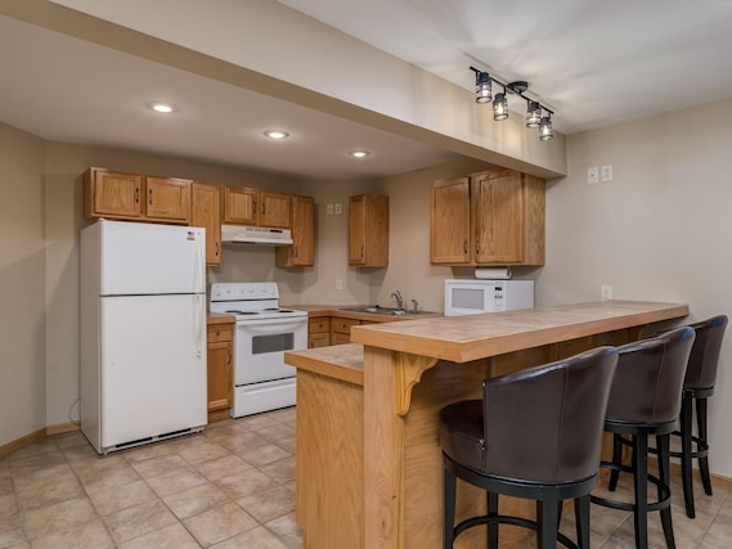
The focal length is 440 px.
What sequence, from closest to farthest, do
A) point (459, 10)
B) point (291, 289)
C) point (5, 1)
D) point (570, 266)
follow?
point (5, 1), point (459, 10), point (570, 266), point (291, 289)

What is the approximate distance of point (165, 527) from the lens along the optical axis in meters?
2.20

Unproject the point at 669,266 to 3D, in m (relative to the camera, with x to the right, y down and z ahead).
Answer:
(1.98, -0.05, 2.94)

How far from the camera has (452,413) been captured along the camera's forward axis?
1596 millimetres

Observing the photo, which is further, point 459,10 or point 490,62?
point 490,62

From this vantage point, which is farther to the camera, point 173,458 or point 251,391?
point 251,391

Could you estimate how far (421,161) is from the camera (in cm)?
425

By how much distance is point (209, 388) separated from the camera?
3.73 meters

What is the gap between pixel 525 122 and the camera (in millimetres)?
2794

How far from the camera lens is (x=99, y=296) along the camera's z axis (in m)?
3.06

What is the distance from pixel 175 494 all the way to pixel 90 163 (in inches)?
109

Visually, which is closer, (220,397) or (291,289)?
(220,397)

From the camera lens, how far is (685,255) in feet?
9.43

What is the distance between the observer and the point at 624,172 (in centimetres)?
314

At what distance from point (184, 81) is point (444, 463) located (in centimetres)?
233

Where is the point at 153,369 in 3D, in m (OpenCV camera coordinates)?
(-1.59, 0.71, 3.28)

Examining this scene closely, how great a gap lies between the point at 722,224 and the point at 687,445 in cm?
134

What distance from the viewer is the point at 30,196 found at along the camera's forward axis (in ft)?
10.9

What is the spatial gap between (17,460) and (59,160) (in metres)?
2.28

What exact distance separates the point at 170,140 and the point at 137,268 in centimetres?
108

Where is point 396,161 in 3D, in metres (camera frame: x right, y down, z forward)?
(0.29, -1.08, 4.24)

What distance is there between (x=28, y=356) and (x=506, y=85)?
381cm

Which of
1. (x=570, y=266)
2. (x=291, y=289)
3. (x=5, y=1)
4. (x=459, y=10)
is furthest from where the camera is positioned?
(x=291, y=289)
